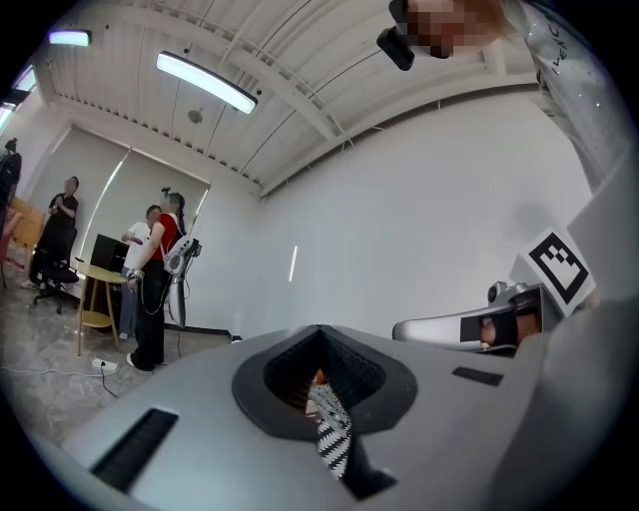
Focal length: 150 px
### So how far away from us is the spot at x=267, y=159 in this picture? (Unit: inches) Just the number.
81.9

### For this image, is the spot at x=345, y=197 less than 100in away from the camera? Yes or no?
Yes.

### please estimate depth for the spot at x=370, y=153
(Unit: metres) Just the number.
1.343

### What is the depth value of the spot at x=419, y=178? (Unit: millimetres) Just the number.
936

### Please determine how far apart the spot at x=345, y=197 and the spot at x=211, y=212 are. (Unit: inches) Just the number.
83.4

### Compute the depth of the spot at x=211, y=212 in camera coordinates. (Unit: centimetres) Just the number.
210.5

